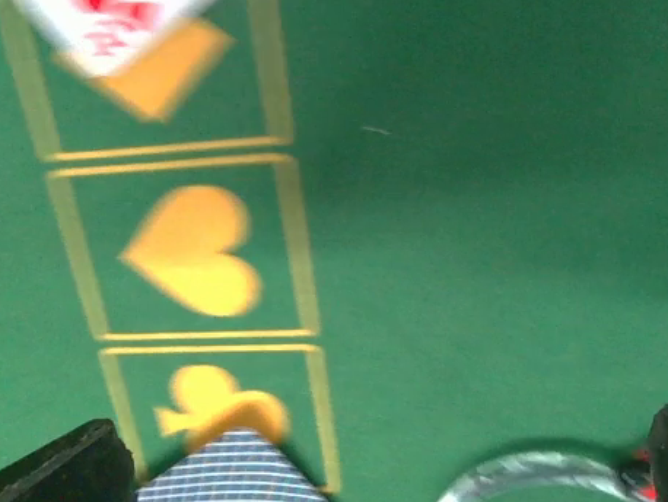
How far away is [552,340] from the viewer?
0.124 metres

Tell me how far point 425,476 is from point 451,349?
3.7 cm

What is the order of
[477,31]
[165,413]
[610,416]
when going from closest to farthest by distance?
[477,31] < [610,416] < [165,413]

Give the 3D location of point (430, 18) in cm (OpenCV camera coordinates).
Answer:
(1.9, -4.5, 10.8)

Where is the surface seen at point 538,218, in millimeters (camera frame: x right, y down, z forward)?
(43, -7, 116)

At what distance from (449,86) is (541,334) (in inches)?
2.29

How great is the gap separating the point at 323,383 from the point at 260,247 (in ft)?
0.120

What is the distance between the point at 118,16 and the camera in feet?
0.386

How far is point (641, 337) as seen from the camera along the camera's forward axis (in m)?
0.120

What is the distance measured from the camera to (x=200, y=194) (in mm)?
130

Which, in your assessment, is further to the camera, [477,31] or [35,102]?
[35,102]

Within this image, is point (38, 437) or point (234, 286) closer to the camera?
point (234, 286)

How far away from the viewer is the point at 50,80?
12.8 centimetres

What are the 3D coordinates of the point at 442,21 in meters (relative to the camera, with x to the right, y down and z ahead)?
(0.021, -0.044, 0.108)

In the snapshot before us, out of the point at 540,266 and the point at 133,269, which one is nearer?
the point at 540,266

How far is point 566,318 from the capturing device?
0.401 feet

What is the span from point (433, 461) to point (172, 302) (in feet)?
0.246

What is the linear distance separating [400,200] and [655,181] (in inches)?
2.05

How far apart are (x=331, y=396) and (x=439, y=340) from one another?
0.031 metres

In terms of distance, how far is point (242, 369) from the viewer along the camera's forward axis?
0.143m

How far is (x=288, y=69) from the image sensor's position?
0.384 feet

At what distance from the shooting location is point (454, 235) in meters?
0.121

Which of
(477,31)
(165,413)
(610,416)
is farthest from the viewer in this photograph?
(165,413)
